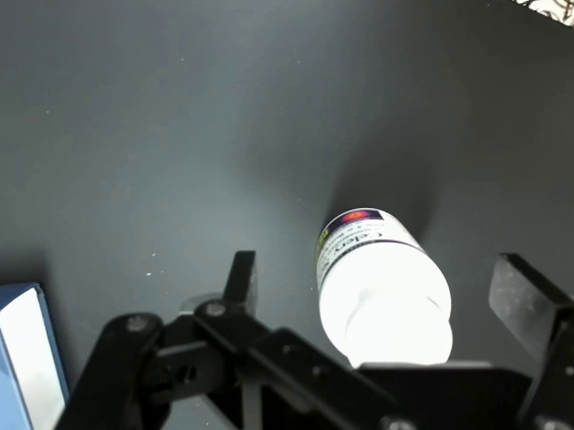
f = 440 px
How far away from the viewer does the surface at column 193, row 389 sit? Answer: 115 millimetres
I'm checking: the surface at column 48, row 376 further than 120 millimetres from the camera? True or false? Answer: true
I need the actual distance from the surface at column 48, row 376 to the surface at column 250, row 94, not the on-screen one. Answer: 207 millimetres
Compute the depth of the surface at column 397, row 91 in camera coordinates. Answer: 233 millimetres
